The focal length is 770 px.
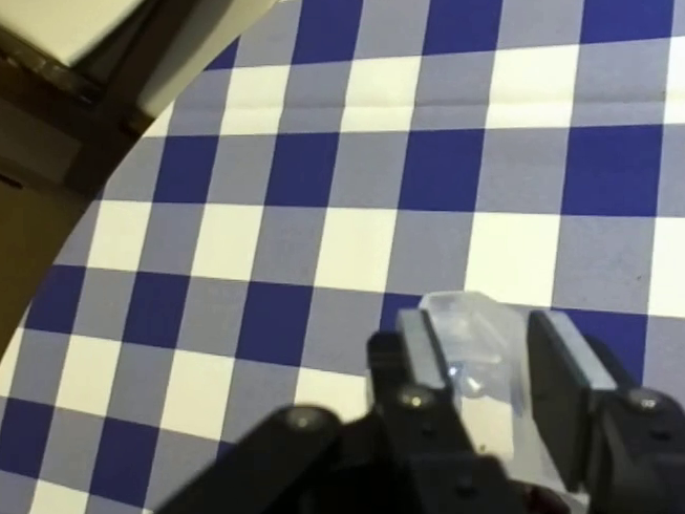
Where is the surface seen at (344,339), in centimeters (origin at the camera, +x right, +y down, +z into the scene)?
(0.1, 4.2, 39.4)

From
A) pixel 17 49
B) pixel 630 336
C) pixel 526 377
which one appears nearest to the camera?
pixel 526 377

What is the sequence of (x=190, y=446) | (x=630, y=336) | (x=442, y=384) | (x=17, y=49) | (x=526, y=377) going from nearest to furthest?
(x=442, y=384), (x=526, y=377), (x=630, y=336), (x=190, y=446), (x=17, y=49)

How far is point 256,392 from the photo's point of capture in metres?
0.41

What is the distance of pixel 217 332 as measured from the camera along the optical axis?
43.2cm

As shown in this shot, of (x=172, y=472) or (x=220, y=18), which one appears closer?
(x=172, y=472)

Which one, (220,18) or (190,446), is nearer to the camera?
(190,446)

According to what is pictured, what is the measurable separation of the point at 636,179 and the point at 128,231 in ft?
0.98

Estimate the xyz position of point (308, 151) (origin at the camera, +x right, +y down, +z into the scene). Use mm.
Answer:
(-19, -60, 437)

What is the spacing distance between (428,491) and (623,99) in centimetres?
30.9

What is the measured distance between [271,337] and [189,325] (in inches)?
2.25

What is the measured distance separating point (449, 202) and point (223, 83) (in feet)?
0.58

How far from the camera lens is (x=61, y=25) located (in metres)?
0.85

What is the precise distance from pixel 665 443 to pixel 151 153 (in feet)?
1.39

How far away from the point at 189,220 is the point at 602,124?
0.24m

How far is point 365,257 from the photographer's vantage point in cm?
40.2

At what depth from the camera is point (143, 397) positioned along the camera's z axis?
444mm

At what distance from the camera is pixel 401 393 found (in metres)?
0.13

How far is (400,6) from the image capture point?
0.43 m

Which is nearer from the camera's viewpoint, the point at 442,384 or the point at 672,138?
the point at 442,384

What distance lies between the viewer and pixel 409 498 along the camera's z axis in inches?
3.98

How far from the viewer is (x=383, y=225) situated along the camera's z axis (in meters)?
0.40

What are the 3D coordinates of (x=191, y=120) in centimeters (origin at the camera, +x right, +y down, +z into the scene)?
(-9.5, -8.6, 48.5)
